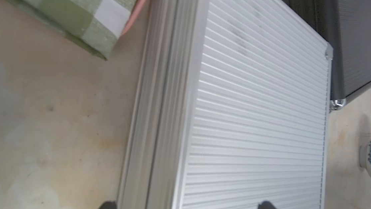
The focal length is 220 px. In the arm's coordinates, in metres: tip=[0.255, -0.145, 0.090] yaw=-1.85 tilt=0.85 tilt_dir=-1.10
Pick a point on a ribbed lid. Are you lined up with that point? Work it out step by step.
Ribbed lid: pixel (251, 128)
Where the gripper would land if lowered vertically: (109, 166)
Error right in the picture ≈ 0.078 m
Error up in the picture ≈ 0.023 m
Picture right, in the arm's axes = (cos(yaw), sin(yaw)) = (cos(-1.85), sin(-1.85)) = (-0.276, -0.961)
Picture up, in the arm's axes = (-sin(yaw), cos(yaw)) = (0.961, -0.276)
Move = error right × picture right + error up × picture up = 0.078 × (-0.276, -0.961) + 0.023 × (0.961, -0.276) = (0.001, -0.081) m
Goal = tip + move = (0.255, -0.145) + (0.001, -0.081) = (0.256, -0.226) m
Distance to move = √(0.001² + (-0.081)²) = 0.081 m
Lined up (within 0.02 m)? 0.081 ≥ 0.02, so no
